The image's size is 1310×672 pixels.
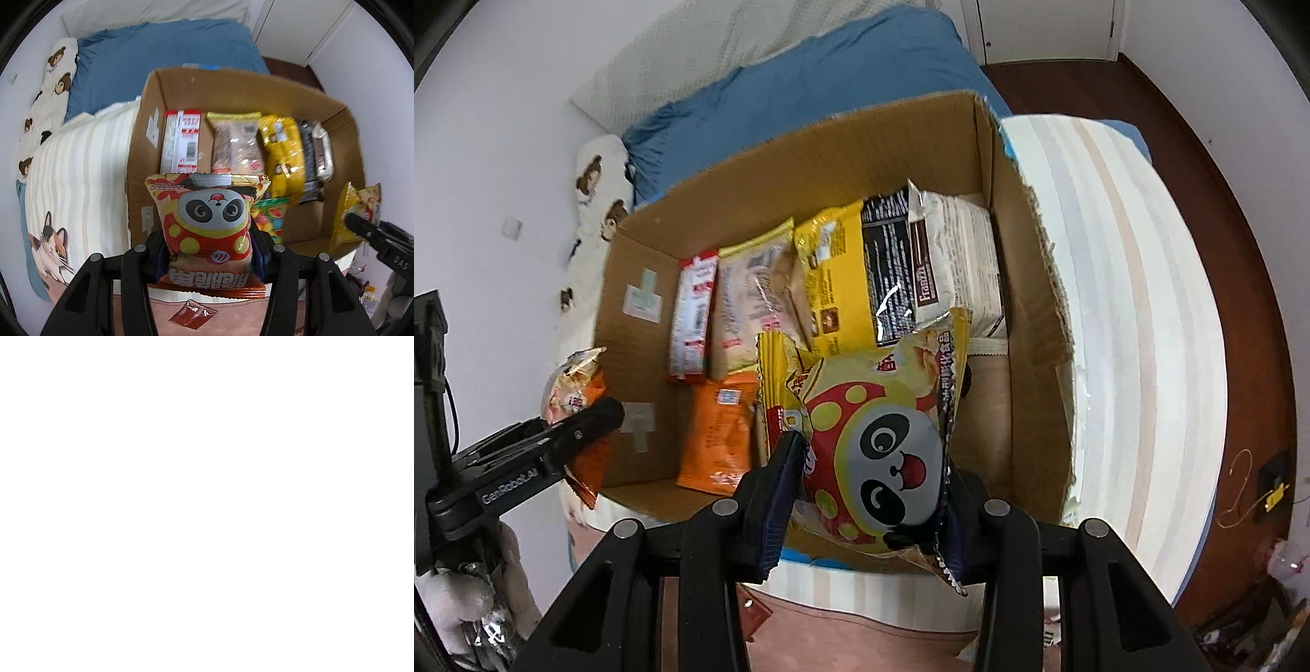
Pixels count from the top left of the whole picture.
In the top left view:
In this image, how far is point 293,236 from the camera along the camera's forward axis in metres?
0.24

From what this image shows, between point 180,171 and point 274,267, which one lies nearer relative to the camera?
point 274,267

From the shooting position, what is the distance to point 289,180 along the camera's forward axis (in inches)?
8.66

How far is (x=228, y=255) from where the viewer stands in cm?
7.4

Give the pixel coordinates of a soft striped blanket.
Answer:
(77,165)

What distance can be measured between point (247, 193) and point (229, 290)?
6.1cm

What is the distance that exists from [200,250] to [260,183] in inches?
2.11

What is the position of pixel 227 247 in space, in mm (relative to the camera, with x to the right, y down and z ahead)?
(11, 36, 74)

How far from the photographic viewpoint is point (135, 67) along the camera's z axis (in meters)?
0.72

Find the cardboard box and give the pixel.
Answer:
(344, 145)

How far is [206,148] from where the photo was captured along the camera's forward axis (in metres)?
0.24

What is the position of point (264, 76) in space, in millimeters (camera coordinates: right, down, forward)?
(77, -128, 168)

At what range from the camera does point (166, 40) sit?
0.77 m

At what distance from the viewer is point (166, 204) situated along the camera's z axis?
8.3 centimetres

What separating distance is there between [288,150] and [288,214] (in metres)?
0.11

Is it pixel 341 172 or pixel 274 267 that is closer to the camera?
pixel 274 267

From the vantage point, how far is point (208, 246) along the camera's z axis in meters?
0.07
